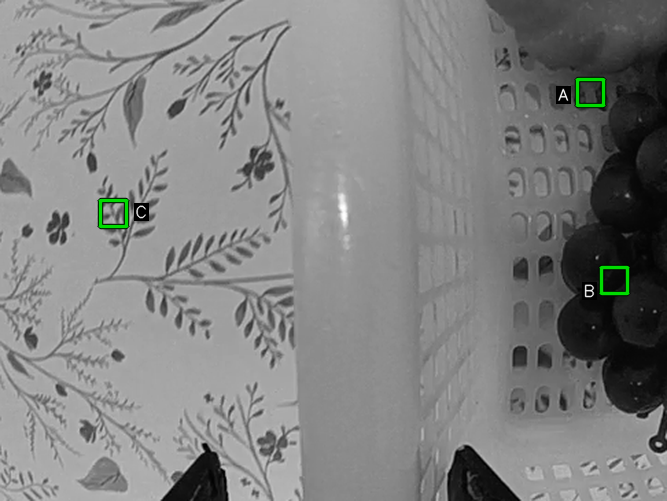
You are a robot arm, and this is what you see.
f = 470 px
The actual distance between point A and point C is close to 0.198 m.
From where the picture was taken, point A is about 0.137 m away.
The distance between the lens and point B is 0.116 m.
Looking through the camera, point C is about 0.193 m away.
